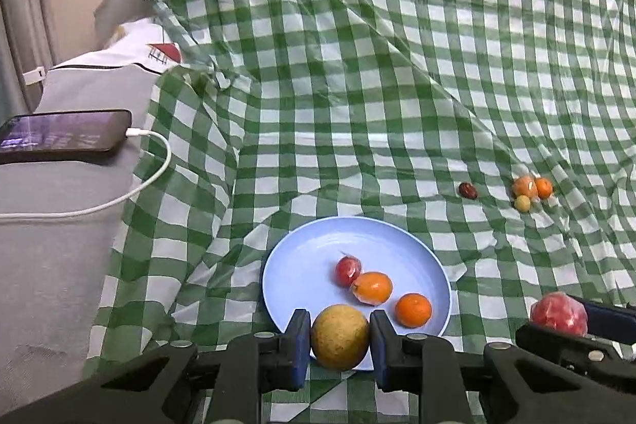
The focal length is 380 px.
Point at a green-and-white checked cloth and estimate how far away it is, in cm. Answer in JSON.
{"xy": [405, 64], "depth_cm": 58.0}
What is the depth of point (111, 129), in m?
0.306
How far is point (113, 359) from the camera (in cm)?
20.1
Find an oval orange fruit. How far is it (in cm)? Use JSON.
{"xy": [372, 286], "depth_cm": 37.7}
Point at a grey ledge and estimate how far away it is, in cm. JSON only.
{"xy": [21, 268], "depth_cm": 19.8}
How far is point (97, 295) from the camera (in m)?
0.240
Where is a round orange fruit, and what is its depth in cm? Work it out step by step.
Position in the image: (413, 309)
Edges: (394, 310), (432, 310)
Size in the image = 432 - 394 = 38 px
Actual size ~ 3.9 cm
Depth = focal length * actual size / size in the image = 380 * 3.9 / 38 = 39.0 cm
